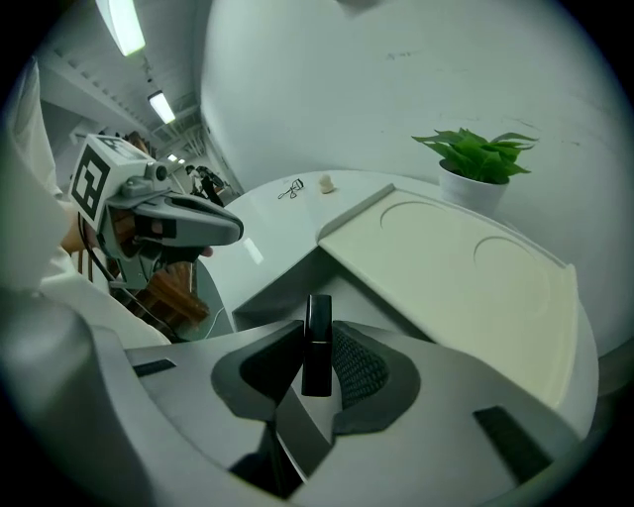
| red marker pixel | not in this picture |
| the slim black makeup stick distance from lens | 0.107m |
